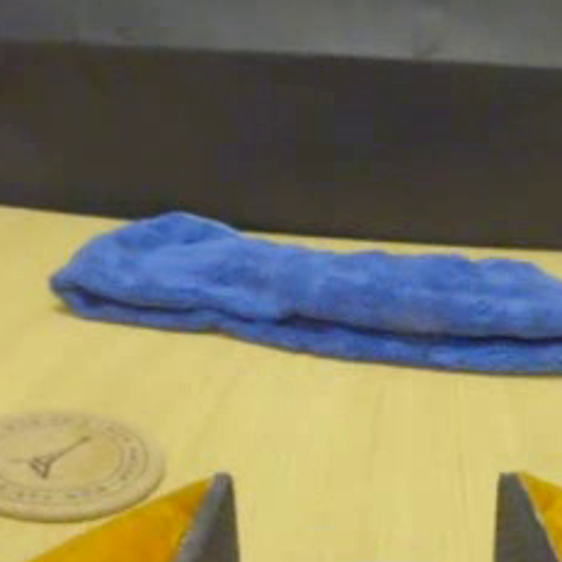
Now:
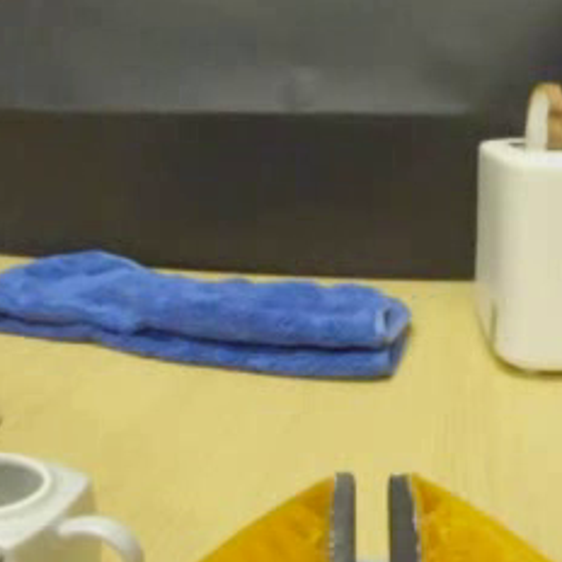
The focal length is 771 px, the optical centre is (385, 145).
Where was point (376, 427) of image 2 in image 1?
out of view
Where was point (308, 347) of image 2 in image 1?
[505, 339]
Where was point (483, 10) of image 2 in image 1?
out of view
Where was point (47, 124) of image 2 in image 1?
[111, 62]
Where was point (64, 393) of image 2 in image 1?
[218, 403]
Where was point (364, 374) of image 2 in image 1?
out of view
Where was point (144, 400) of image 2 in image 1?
[329, 410]
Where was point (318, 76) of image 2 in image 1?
[447, 21]
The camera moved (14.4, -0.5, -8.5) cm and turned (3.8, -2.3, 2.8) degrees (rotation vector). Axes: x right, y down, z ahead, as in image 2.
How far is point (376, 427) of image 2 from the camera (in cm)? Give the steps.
Same point in image 1: out of view, so can't triangulate
Depth by eye: about 41.4 cm
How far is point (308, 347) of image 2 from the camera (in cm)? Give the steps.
Same point in image 1: (505, 339)
Lens distortion: too large to triangulate
Depth by eye: about 51.5 cm
